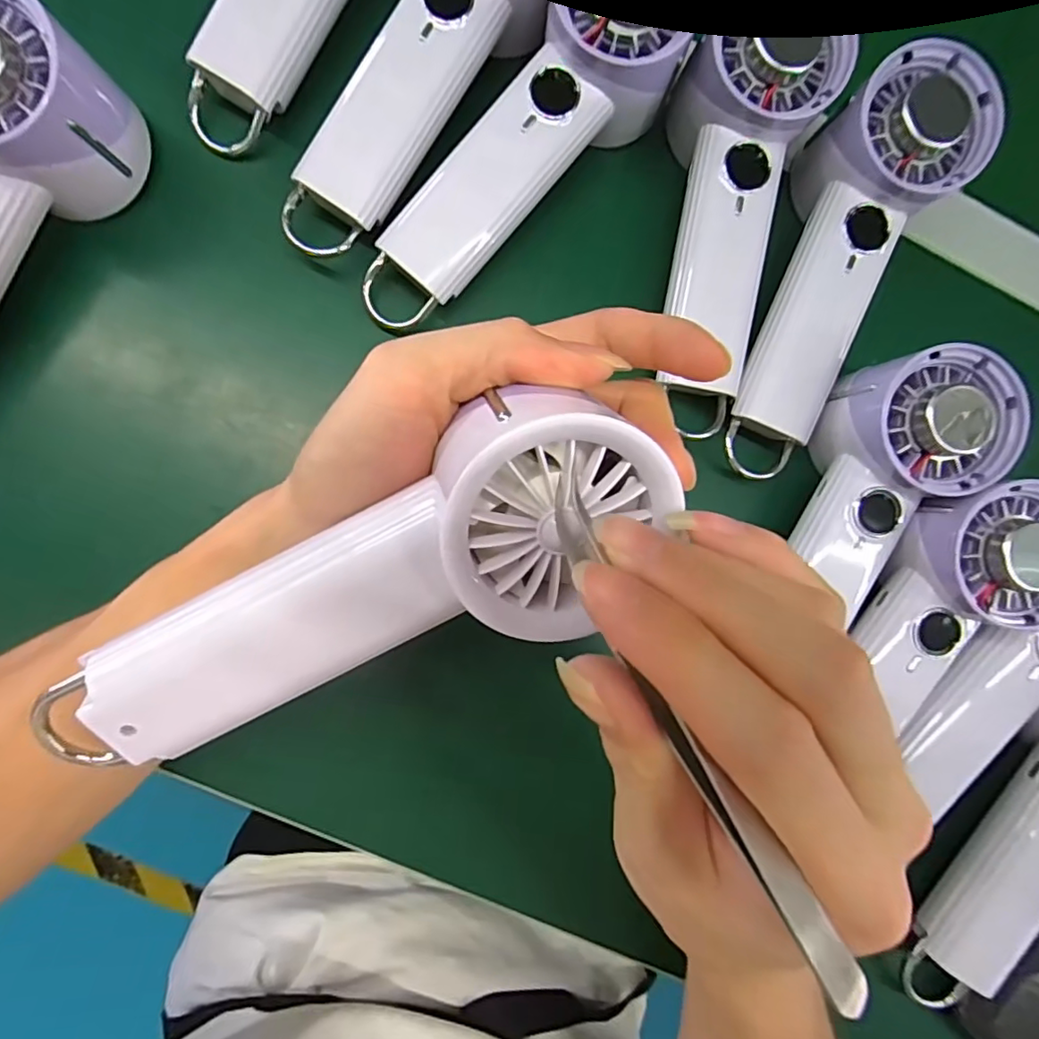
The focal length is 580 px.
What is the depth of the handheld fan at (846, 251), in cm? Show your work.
Opposite edges: (982, 56), (725, 450)
Actual size ≈ 22.5 cm
Size in pixels = √((982 - 725)² + (450 - 56)²) = 470 px
Depth = focal length · actual size / size in pixels = 580 · 22.5 / 470 = 27.8 cm
